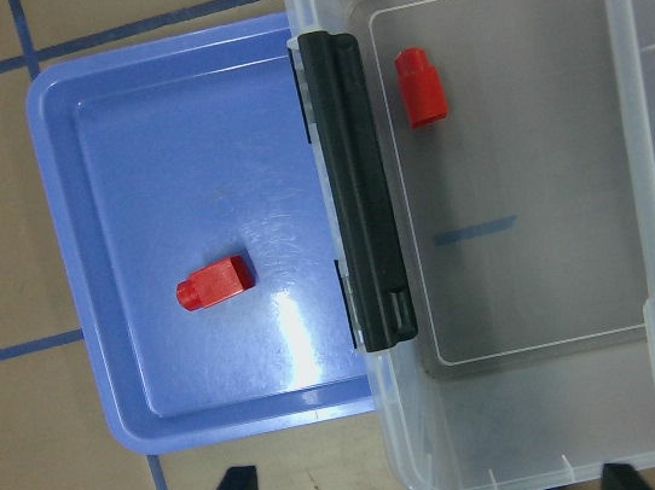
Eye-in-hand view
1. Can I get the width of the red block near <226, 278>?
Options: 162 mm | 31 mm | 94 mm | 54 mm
31 mm
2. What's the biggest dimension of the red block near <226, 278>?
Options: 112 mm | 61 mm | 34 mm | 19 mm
61 mm
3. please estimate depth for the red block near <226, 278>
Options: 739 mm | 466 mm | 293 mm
466 mm
